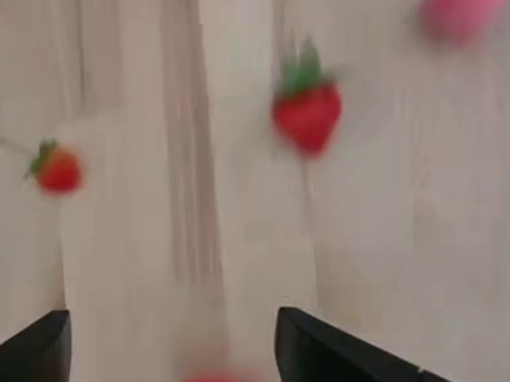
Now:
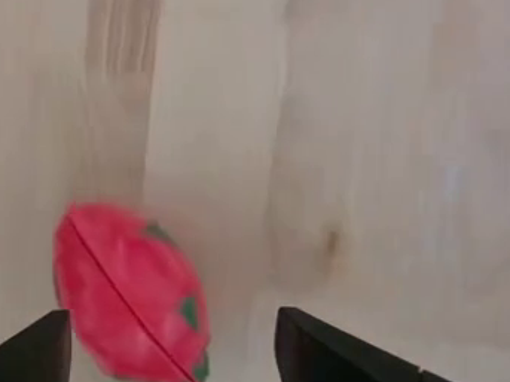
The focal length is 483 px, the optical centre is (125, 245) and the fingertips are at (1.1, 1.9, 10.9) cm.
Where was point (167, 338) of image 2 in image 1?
out of view
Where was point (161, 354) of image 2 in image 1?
out of view
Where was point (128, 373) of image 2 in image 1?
out of view
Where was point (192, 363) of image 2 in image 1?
out of view
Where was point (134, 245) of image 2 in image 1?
out of view
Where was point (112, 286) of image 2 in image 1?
out of view
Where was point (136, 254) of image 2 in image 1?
out of view
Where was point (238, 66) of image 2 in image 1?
[281, 267]
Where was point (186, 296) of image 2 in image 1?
out of view
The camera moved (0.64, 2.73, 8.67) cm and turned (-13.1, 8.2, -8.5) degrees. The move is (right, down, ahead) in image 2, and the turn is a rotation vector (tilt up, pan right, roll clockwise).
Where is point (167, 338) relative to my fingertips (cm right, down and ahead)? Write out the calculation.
Same point in image 1: out of view, so can't triangulate
Estimated depth ≈ 15.1 cm
Right of the camera = (x - centre x) · depth / focal length = (167 - 125) · 15.1 / 483 = 1.3 cm
Down from the camera = (y - centre y) · depth / focal length = (338 - 245) · 15.1 / 483 = 2.9 cm
From the fingertips = (right, down, depth) - fingertips = (1.3, 2.9, 15.1) - (1.1, 1.9, 10.9) = (0.2, 1.0, 4.2) cm
Between the fingers? no
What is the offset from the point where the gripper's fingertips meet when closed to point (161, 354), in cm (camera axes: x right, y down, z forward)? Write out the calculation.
Same point in image 1: out of view, so can't triangulate
Estimated depth ≈ 15.3 cm
Right of the camera = (x - centre x) · depth / focal length = (161 - 125) · 15.3 / 483 = 1.1 cm
Down from the camera = (y - centre y) · depth / focal length = (354 - 245) · 15.3 / 483 = 3.5 cm
From the fingertips = (right, down, depth) - fingertips = (1.1, 3.5, 15.3) - (1.1, 1.9, 10.9) = (0.0, 1.6, 4.4) cm
Between the fingers? no
